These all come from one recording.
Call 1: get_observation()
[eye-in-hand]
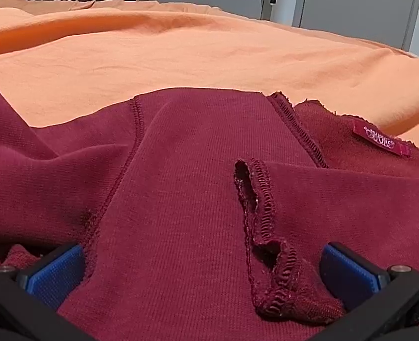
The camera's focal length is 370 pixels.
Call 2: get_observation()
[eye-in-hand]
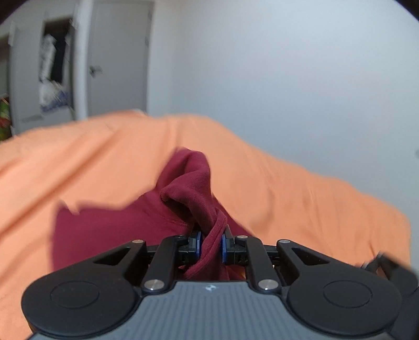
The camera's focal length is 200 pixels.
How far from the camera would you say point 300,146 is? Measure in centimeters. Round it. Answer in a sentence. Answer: By my estimate, point 300,146 is 148 cm from the camera.
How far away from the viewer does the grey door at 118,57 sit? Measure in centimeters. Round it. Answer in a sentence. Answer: The image puts the grey door at 118,57 at a depth of 207 cm.
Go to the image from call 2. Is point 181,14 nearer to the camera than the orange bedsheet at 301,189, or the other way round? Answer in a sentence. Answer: Between the orange bedsheet at 301,189 and point 181,14, the one more in the foreground is the orange bedsheet at 301,189.
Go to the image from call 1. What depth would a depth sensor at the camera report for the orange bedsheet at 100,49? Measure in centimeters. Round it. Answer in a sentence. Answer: Relative to the camera, the orange bedsheet at 100,49 sits at a depth of 37 cm.
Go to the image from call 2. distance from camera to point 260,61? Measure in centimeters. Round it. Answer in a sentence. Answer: Point 260,61 appears at a camera distance of 149 cm.
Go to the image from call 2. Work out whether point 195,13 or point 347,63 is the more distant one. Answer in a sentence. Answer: Comparing point 195,13 with point 347,63, the object at greater depth is point 195,13.
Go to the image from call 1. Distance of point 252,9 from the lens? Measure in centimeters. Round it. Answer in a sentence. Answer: Along the camera's viewing axis, point 252,9 is 249 cm out.
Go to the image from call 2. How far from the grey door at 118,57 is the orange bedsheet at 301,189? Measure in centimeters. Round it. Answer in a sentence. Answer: The orange bedsheet at 301,189 and the grey door at 118,57 sit about 279 cm from each other.
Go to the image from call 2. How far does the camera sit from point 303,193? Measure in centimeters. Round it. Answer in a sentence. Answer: Along the camera's viewing axis, point 303,193 is 41 cm out.
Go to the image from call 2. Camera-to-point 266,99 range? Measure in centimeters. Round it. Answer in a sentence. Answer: Seen from the camera, point 266,99 lies at a depth of 160 cm.
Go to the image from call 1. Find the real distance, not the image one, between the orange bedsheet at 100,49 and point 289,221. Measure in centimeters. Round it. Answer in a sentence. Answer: The distance separating the orange bedsheet at 100,49 and point 289,221 is roughly 30 cm.
